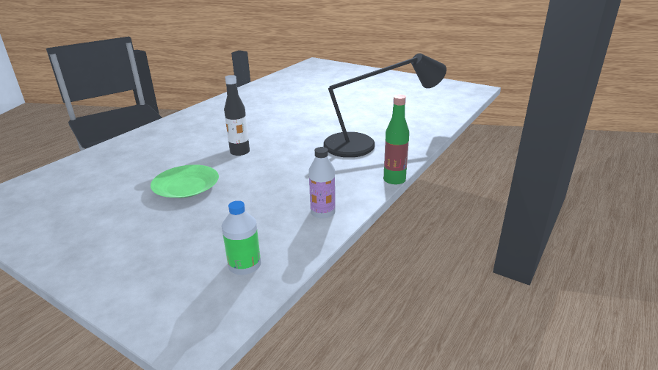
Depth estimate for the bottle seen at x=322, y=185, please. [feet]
Approximately 3.4 feet
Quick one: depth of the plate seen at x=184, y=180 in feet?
Approximately 4.1 feet
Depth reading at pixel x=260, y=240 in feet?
Approximately 3.4 feet
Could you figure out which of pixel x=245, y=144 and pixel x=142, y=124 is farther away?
Pixel x=142, y=124
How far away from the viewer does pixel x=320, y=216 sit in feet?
Approximately 3.6 feet
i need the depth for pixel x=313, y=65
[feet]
Approximately 7.2 feet
